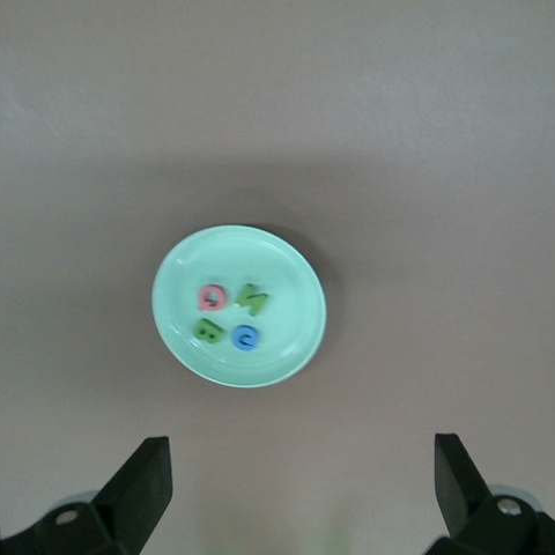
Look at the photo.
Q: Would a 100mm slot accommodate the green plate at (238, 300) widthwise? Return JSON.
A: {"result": false}
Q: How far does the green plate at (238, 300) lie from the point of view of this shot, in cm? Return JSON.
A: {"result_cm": 53}
